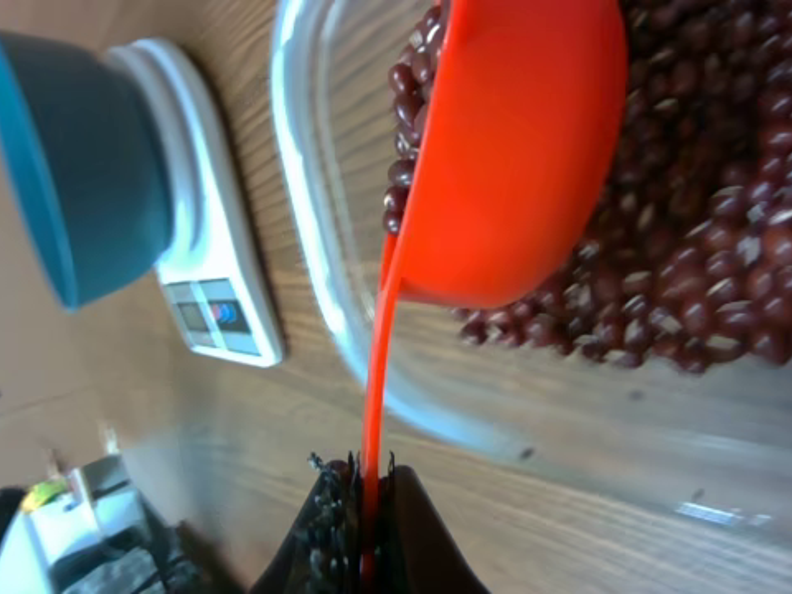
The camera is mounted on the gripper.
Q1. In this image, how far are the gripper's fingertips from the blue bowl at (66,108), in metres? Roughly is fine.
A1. about 0.26 m

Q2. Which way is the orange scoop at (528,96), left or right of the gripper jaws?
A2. right

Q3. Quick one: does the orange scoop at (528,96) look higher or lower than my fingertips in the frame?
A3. higher

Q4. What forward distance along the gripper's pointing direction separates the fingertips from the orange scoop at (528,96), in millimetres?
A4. about 23 mm

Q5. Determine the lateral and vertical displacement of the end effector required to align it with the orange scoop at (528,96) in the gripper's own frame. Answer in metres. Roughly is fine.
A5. right 0.02 m, up 0.06 m

